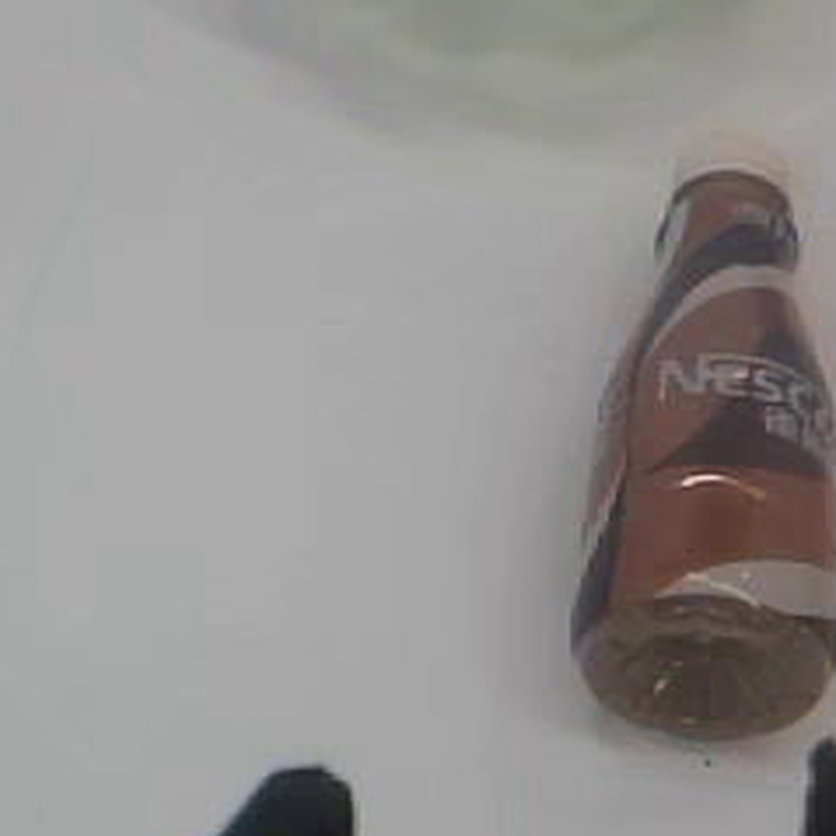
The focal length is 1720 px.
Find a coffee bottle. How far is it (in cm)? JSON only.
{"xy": [708, 547], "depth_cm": 35.9}
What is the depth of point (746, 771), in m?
0.390
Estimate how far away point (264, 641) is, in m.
0.409
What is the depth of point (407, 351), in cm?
46.7
